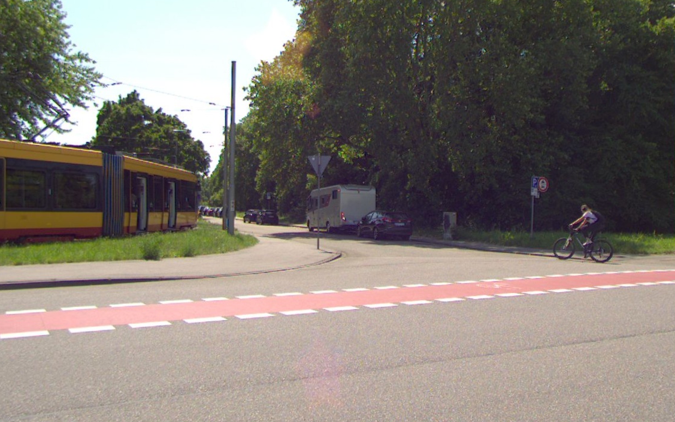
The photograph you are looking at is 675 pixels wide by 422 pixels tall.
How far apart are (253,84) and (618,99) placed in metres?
21.2

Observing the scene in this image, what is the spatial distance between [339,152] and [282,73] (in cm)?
1339

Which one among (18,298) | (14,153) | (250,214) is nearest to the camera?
(18,298)

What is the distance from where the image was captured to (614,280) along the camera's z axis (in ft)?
40.2

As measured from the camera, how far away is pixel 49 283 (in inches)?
426

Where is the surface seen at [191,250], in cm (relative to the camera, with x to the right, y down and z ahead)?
(-406, 105, 1630)

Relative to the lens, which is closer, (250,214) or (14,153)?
(14,153)

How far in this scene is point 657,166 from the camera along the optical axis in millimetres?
39491

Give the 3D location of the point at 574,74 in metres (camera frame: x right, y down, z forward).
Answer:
(13.01, -7.21, 32.61)

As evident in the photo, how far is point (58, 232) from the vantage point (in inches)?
768

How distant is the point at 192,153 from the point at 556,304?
229 feet

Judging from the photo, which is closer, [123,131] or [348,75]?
[348,75]

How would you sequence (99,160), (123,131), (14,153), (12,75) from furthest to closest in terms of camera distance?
(123,131) → (12,75) → (99,160) → (14,153)

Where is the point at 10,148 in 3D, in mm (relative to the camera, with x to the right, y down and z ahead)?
(-10132, -1854, 17973)

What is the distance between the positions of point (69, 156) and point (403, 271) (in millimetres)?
12879

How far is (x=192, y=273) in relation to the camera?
12585mm

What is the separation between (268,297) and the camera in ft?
29.5

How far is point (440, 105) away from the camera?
3291 cm

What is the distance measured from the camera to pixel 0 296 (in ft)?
30.2

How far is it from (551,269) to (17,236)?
15.7 meters

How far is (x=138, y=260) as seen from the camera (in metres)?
13.9

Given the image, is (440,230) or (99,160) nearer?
(99,160)

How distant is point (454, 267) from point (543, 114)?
27.8 metres
